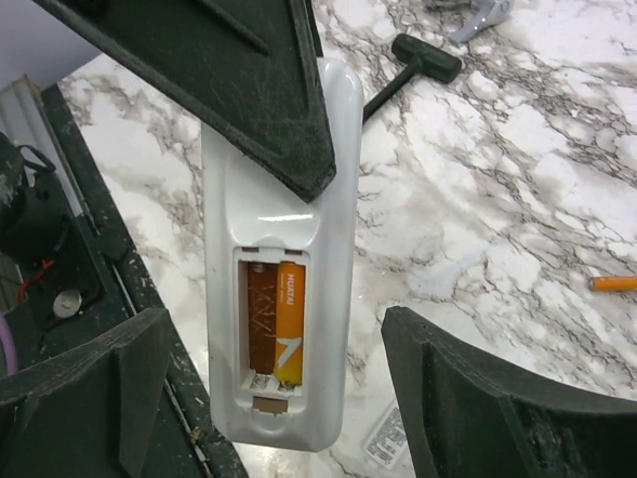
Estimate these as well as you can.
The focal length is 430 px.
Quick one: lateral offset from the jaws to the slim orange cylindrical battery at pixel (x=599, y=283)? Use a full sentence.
To line the gripper up with the slim orange cylindrical battery at pixel (x=599, y=283), it needs to move 22.7 centimetres to the right.
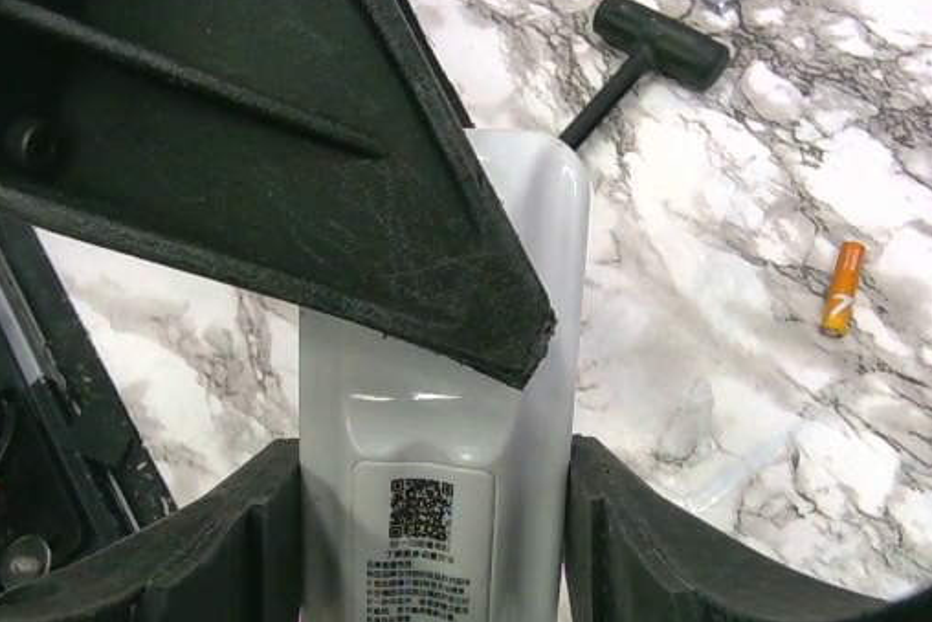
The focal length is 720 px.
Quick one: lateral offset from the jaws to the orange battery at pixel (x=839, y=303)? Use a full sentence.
To line the gripper up with the orange battery at pixel (x=839, y=303), it needs to move 16.7 centimetres to the right.
